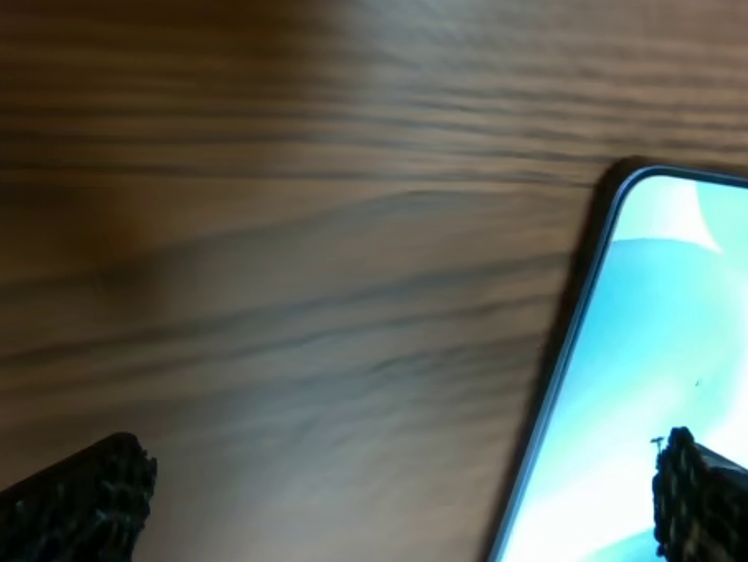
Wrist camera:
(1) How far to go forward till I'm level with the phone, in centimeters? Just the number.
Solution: 4.4
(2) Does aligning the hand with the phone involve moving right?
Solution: yes
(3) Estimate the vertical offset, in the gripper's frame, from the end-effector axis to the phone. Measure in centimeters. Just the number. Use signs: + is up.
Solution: +2.1
